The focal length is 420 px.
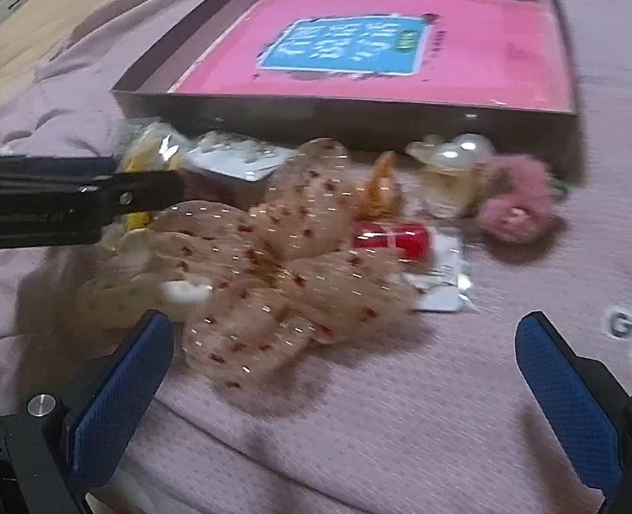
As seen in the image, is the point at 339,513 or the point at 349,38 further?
the point at 349,38

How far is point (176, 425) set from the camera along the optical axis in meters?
0.175

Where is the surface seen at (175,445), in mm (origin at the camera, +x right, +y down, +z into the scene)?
(-65, 89, 173)

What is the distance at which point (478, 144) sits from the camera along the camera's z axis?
179 mm

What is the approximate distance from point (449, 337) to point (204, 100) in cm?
18.8

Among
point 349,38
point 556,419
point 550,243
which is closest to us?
point 556,419

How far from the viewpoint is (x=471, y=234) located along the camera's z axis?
0.187m

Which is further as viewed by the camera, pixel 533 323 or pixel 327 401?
pixel 327 401

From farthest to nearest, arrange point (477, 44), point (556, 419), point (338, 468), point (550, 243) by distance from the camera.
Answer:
1. point (477, 44)
2. point (550, 243)
3. point (338, 468)
4. point (556, 419)

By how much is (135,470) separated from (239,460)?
0.219 feet

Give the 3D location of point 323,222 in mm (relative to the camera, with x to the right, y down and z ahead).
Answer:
(3, -14, 169)

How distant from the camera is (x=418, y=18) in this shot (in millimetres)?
296

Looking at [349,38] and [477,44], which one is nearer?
[477,44]

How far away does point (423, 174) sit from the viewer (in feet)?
0.604

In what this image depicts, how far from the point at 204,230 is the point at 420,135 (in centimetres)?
11.8

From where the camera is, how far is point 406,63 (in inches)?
10.44

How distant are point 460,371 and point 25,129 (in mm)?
456

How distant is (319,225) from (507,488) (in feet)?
0.420

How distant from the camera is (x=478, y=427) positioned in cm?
14.3

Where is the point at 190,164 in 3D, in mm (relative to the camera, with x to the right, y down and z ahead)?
(-73, -51, 230)

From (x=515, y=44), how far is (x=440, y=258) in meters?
0.194

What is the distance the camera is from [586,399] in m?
0.074

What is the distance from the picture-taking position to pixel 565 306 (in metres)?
0.157
